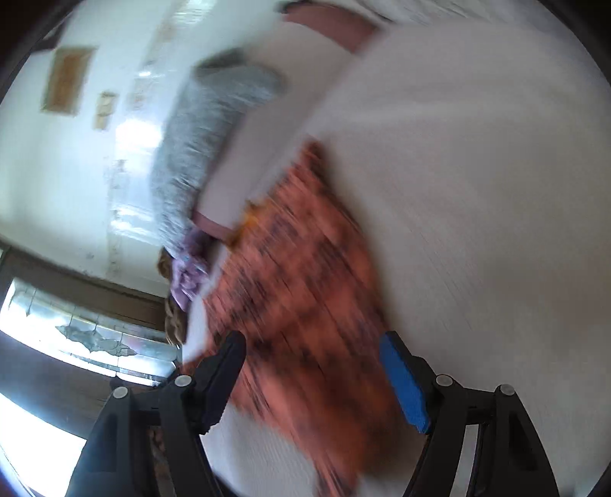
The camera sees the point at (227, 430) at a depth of 30.4 cm.
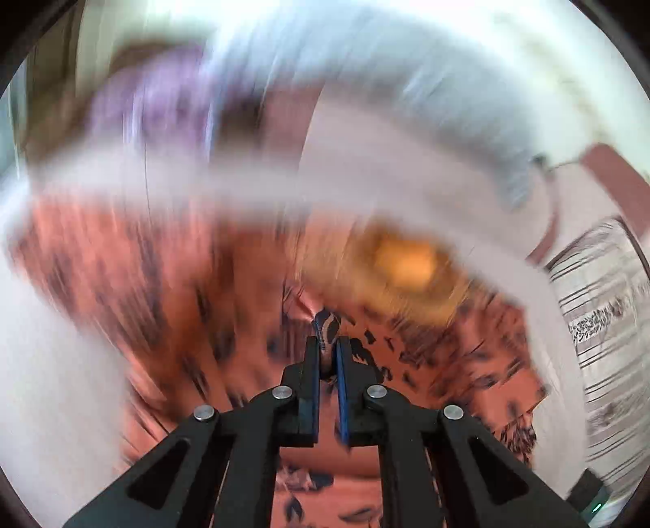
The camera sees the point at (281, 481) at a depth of 11.6 cm.
